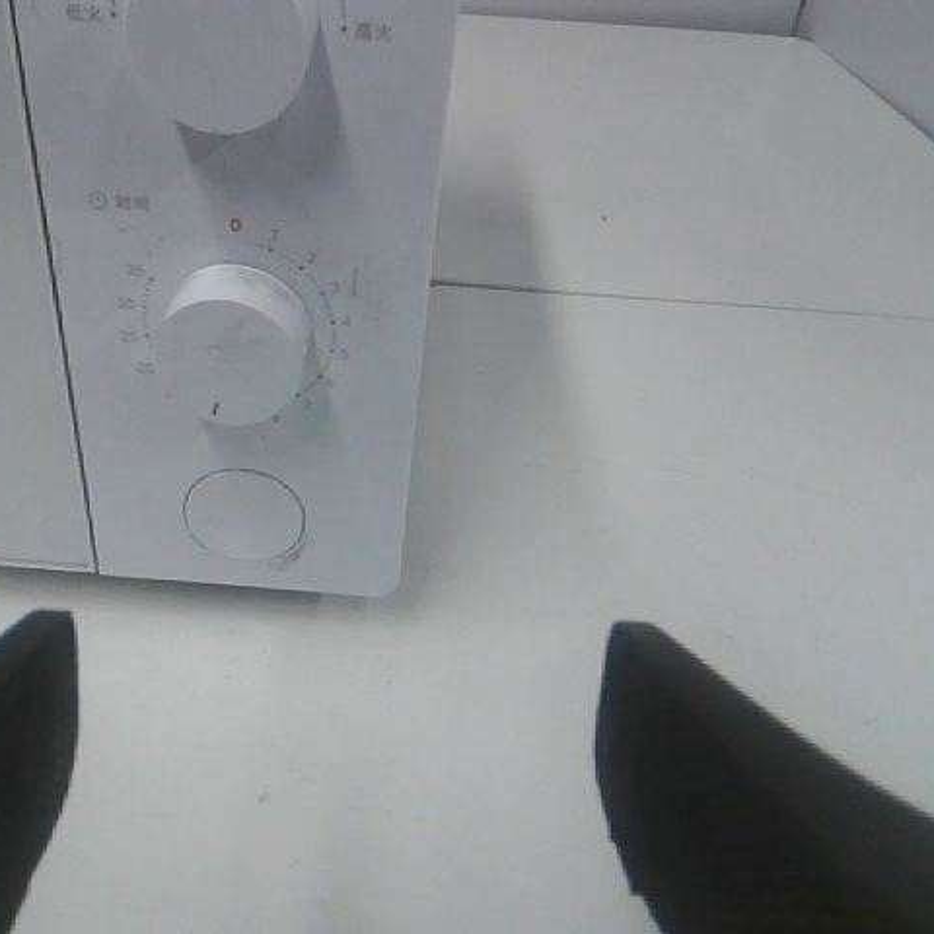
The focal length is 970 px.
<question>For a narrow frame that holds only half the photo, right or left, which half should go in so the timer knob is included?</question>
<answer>left</answer>
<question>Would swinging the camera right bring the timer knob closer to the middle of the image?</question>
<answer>no</answer>
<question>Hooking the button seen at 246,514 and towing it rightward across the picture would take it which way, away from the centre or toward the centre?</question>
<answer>toward the centre</answer>
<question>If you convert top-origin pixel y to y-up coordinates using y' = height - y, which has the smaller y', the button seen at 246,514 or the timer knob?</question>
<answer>the button</answer>
